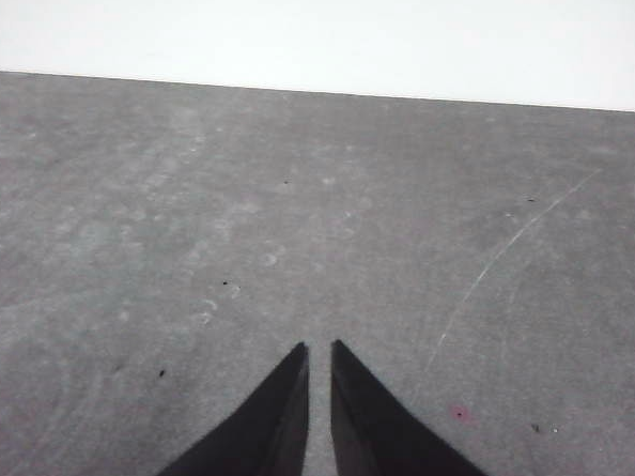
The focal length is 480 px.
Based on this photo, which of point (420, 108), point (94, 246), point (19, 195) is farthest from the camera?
point (420, 108)

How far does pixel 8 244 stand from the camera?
35.9 centimetres

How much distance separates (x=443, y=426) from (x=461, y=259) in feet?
0.502

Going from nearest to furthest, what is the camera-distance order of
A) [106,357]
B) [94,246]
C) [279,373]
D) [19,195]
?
[279,373] < [106,357] < [94,246] < [19,195]

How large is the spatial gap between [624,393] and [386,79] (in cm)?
52.8

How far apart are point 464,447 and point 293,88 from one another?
1.900 feet

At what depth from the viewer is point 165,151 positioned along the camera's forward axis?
0.511 meters

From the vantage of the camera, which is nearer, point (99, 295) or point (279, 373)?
point (279, 373)

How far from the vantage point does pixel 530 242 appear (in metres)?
0.390

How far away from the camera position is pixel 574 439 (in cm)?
23.9

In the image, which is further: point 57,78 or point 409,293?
point 57,78

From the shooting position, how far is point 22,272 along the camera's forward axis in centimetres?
33.2

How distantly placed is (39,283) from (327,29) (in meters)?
0.499

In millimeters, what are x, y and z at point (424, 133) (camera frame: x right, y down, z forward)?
(130, -127, 586)

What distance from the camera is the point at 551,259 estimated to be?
370 millimetres

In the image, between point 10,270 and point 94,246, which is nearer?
point 10,270

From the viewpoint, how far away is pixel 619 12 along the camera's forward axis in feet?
2.014

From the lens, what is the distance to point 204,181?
0.457 m

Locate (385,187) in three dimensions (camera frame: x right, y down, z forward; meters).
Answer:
(0.065, -0.048, 0.461)

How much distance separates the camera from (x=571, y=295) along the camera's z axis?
0.334 meters

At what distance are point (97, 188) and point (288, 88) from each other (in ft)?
1.167

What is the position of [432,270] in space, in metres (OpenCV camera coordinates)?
(0.084, 0.024, 0.353)

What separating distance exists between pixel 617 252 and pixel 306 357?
35.9 centimetres
